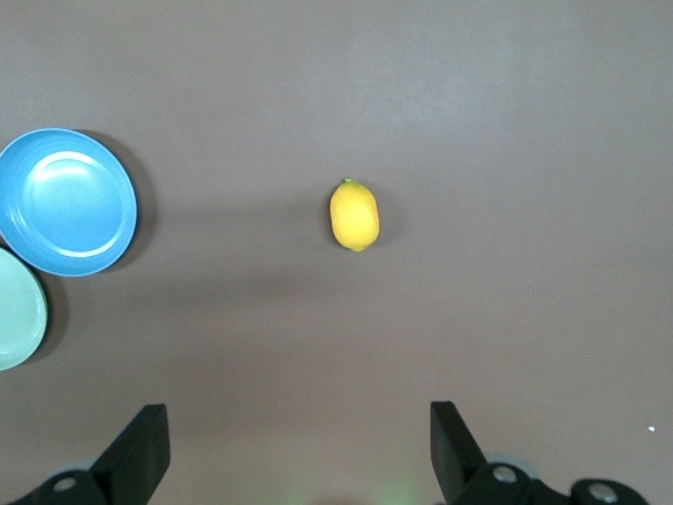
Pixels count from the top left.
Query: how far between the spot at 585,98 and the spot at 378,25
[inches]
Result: 10.8 inches.
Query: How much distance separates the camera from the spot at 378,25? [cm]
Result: 54.3 centimeters.
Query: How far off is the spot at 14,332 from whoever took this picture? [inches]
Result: 25.1 inches.
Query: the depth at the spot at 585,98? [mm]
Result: 556 millimeters.
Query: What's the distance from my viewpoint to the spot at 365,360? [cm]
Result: 64.6 centimeters.
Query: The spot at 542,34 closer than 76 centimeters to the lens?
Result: Yes.
